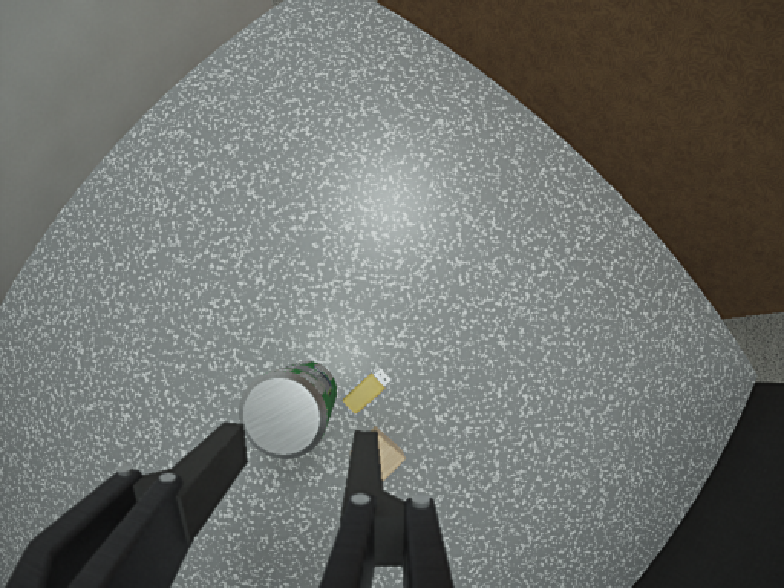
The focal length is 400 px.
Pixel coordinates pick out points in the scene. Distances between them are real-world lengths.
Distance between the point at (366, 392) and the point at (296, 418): 0.134 m
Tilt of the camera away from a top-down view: 9 deg
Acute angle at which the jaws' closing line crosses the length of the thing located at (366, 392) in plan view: 43 deg
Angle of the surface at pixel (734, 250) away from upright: 0 deg
